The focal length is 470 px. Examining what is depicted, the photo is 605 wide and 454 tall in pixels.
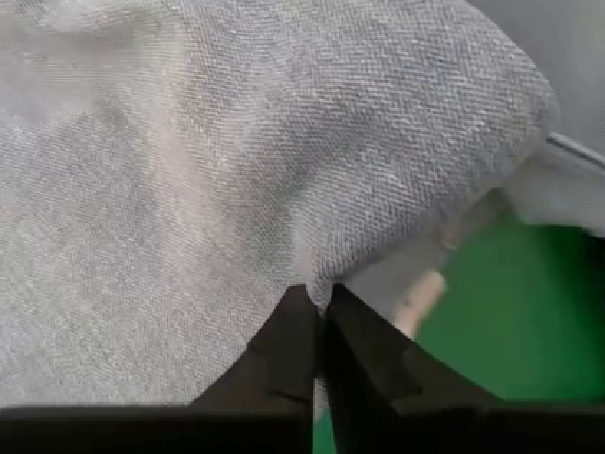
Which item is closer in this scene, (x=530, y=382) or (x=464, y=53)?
(x=464, y=53)

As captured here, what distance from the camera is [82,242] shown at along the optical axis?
160 mm

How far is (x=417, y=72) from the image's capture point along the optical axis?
10.4 centimetres

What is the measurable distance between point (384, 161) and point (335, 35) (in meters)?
0.032

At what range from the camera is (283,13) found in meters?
0.116

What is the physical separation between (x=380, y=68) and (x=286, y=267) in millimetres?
55

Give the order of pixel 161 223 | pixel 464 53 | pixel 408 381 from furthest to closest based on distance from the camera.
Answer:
pixel 161 223 → pixel 464 53 → pixel 408 381

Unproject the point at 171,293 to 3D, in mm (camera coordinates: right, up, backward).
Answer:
(-43, -22, -152)

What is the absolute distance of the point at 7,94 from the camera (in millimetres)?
164

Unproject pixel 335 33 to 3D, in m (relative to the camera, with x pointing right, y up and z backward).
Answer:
(0.008, 0.045, -0.110)

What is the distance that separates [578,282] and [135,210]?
0.165 meters

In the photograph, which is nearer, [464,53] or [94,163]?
[464,53]

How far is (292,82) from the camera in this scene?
11.3 centimetres

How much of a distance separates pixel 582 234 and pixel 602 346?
0.044m

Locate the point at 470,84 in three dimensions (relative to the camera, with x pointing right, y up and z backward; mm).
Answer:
(36, 31, -103)

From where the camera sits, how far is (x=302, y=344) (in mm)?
72

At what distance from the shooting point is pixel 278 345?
0.233 ft

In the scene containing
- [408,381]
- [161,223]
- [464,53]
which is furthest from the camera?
[161,223]

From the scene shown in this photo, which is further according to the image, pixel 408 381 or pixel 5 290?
pixel 5 290

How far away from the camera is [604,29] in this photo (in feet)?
0.443

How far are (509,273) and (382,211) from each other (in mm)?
103

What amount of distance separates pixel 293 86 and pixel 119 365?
11.1 cm

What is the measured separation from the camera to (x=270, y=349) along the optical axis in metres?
0.069
